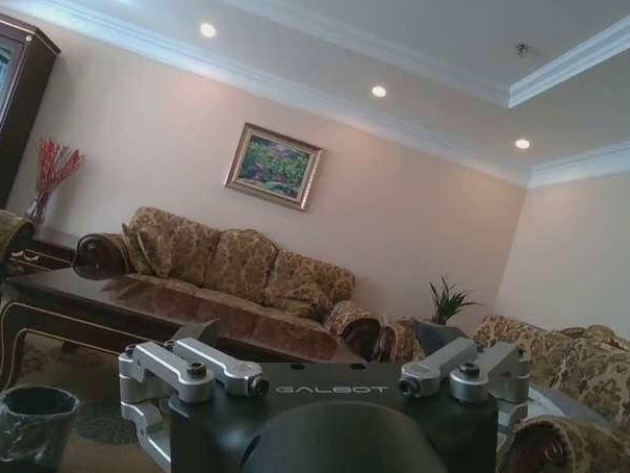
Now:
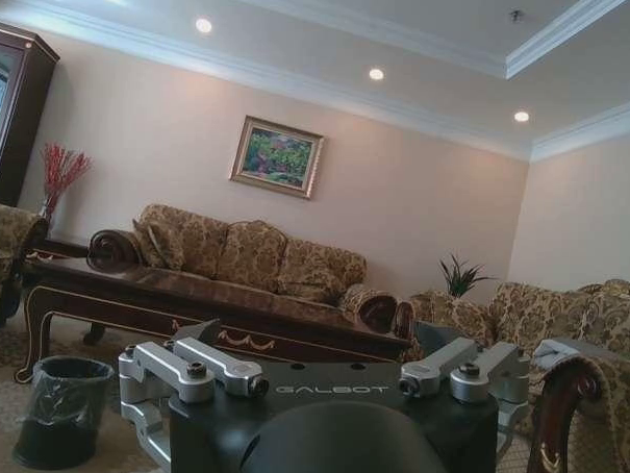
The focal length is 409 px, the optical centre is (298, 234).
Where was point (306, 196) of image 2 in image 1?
[300, 207]
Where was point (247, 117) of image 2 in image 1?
[246, 124]
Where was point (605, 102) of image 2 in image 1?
[606, 138]
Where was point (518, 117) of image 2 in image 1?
[518, 144]
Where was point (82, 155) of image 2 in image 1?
[77, 152]
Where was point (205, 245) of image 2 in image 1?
[195, 252]
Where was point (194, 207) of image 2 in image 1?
[186, 212]
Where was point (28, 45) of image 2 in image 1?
[28, 38]
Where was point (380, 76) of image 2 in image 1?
[383, 93]
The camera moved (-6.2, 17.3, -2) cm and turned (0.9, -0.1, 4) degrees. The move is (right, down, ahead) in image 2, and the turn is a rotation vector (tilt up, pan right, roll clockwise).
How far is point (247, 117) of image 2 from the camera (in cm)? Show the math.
Match in image 1: (246, 124)
Lens distortion: small
Corrected for the turn = (246, 124) rotated by (-0.9, 0.1, -4) degrees = (240, 135)
Shift in y = 135 - 117 = 18 px
Pixels from centre = 135 - 234 = -99 px
Depth = (focal length · move down - pixels from centre · move ahead) / shift = (409 · 17.3 - (-99) · (-2)) / 18 = (7075.7 - 198) / 18 = 6877.7 / 18 = 382.1 cm
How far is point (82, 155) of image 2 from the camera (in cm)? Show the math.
Match in image 1: (77, 152)
Lens distortion: small
Corrected for the turn = (77, 152) rotated by (-0.9, 0.1, -4) degrees = (74, 174)
Shift in y = 174 - 155 = 19 px
Pixels from centre = 174 - 234 = -60 px
Depth = (focal length · move down - pixels from centre · move ahead) / shift = (409 · 17.3 - (-60) · (-2)) / 19 = (7075.7 - 120) / 19 = 6955.7 / 19 = 366.1 cm
